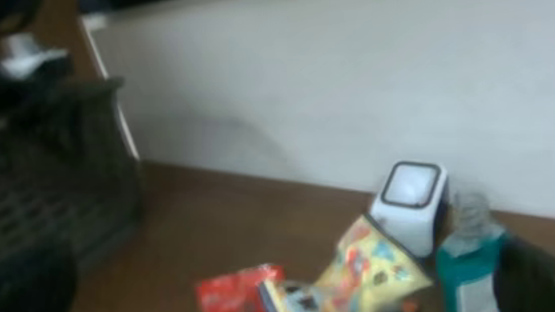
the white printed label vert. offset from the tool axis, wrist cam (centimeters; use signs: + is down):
27
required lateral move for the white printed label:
right
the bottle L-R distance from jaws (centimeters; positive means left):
-16
